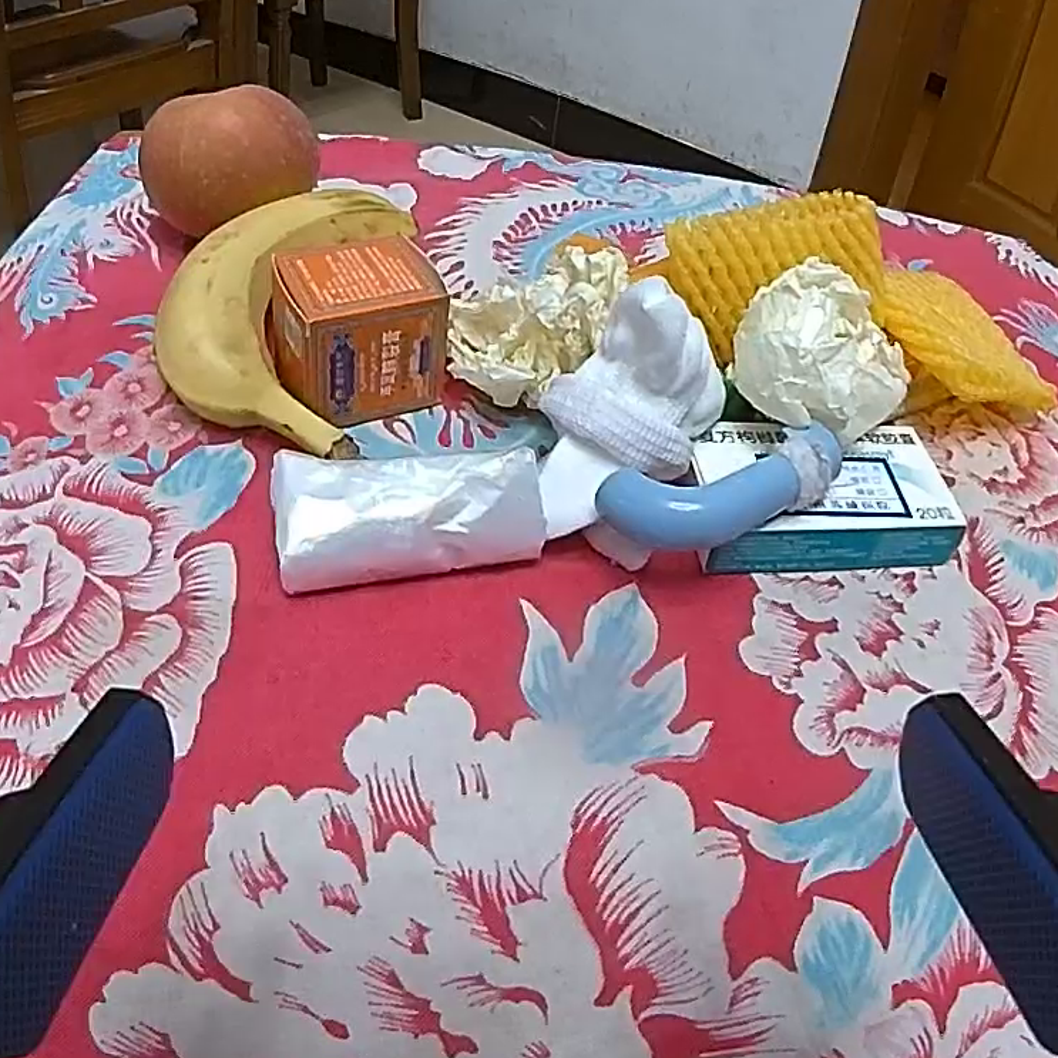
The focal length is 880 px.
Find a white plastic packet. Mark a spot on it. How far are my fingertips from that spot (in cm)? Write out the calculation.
Where the fingertips would meet: pixel (541, 677), depth ~ 13.1 cm
White plastic packet: pixel (348, 523), depth ~ 22.4 cm
Forward = object depth - fingertip depth = 22.4 - 13.1 = 9.3 cm
Right of the fingertips ~ -5.1 cm
Down from the fingertips ~ -1.6 cm
Straight-line distance = sqrt(forward**2 + right**2 + down**2) = sqrt(9.3**2 + (-5.1)**2 + (-1.6)**2) = 10.7 cm
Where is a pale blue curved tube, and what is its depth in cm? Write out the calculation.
Pixel: (664, 516)
Edge pixels: (600, 516), (797, 493)
Apparent size = sqrt((797 - 600)**2 + (516 - 493)**2) = 198 px
True size ~ 5.6 cm
Distance = focal length * true size / apparent size = 880 * 5.6 / 198 = 24.9 cm
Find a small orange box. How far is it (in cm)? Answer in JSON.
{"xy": [355, 311], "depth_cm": 25.6}
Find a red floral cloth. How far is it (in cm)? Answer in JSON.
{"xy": [537, 986], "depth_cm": 16.1}
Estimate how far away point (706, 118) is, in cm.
160.4
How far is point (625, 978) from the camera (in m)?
0.16
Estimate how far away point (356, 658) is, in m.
0.22
